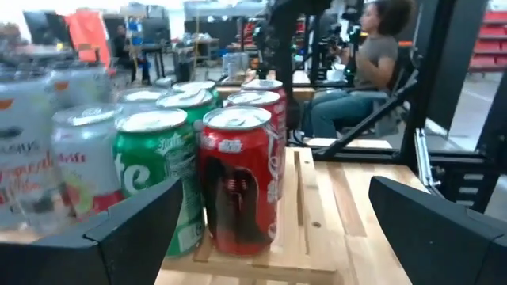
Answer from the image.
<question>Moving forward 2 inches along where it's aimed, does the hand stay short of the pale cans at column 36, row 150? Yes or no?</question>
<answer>yes</answer>
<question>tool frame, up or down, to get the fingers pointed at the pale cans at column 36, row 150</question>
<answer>down</answer>
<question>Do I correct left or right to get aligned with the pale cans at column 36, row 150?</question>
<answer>left</answer>
